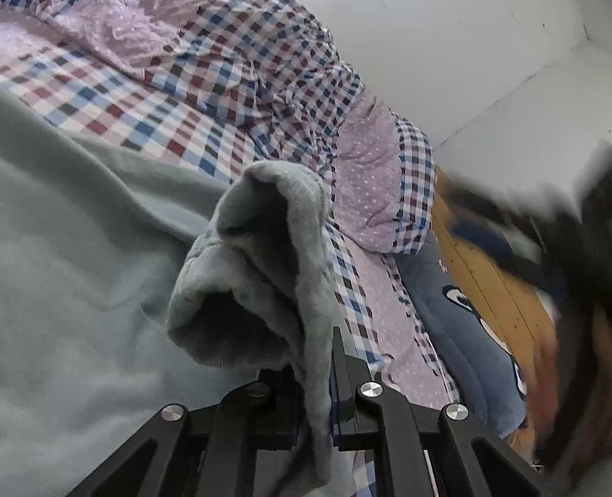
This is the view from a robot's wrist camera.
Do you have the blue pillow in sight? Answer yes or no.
yes
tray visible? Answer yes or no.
no
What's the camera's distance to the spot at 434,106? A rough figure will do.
Roughly 125 centimeters.
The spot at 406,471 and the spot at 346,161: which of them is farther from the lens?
I'd go with the spot at 346,161.
